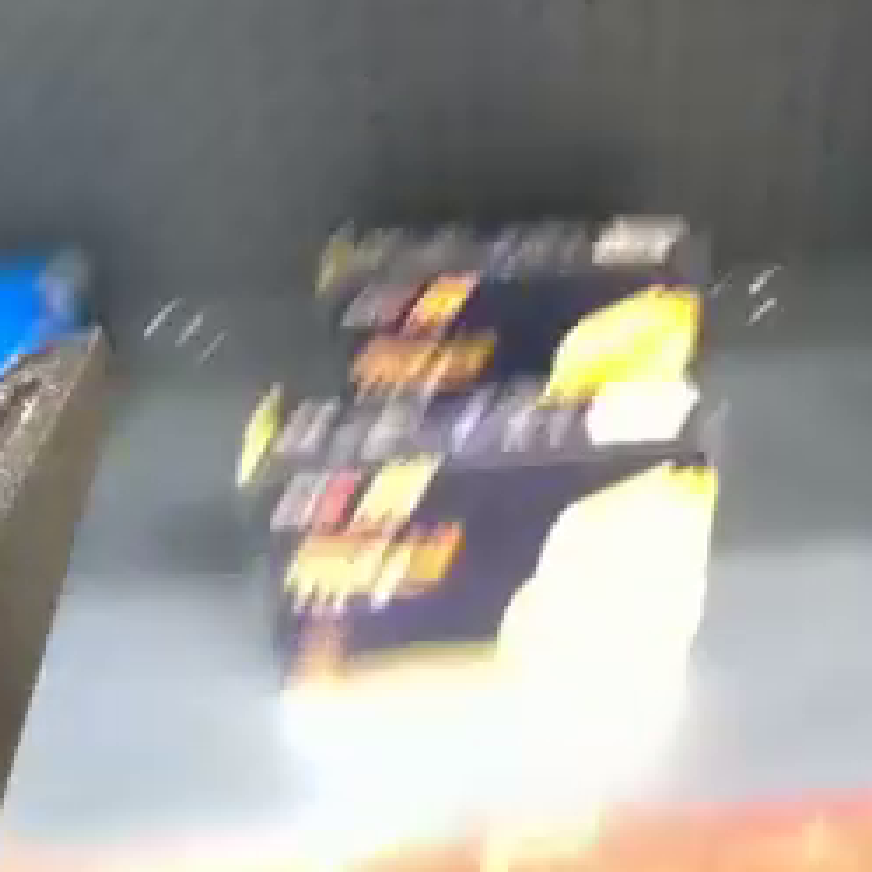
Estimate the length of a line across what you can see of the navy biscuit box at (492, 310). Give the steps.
Physical span ≈ 15.9 cm
Edge pixels: (335, 319), (699, 299)
Span in the image = sqrt((699 - 335)^2 + (319 - 299)^2) = 365 px
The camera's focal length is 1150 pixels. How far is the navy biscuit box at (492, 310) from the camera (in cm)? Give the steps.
Distance = focal length * physical span / span in the image = 1150 * 15.9 / 365 = 50.1 cm
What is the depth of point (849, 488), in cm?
52.1
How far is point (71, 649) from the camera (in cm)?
44.7
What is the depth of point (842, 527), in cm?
50.2
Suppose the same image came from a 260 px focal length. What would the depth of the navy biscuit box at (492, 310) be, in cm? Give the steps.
Distance = focal length * physical span / span in the image = 260 * 15.9 / 365 = 11.3 cm
